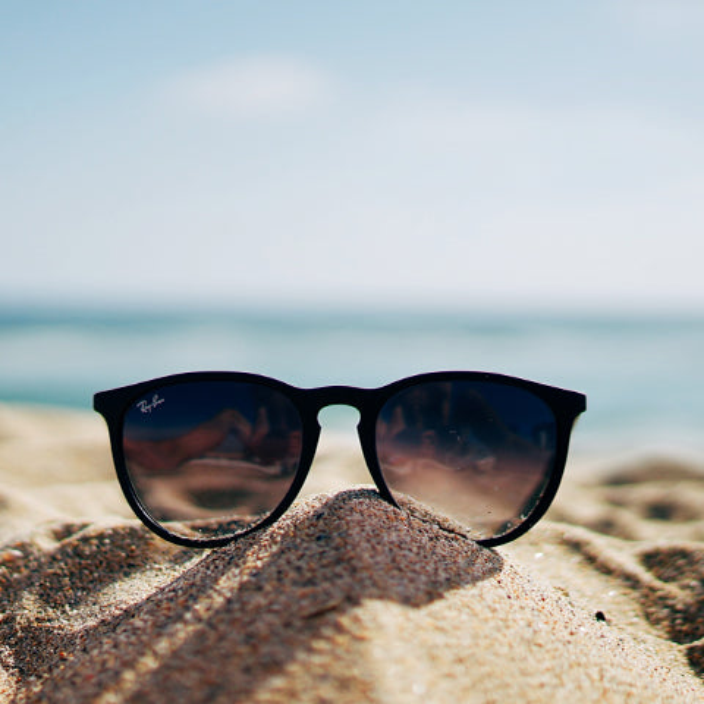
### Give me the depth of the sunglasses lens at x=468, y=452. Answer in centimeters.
About 30.7 cm.

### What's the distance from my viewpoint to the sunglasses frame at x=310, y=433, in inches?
I'd estimate 12.0 in.

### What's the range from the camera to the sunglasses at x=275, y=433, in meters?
Depth: 0.307 m.

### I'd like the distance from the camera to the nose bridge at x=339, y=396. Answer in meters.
0.304 m from the camera.

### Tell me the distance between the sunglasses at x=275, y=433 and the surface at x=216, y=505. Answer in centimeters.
About 2.8 cm, straight-line.

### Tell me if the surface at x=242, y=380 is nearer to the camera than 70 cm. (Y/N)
Y

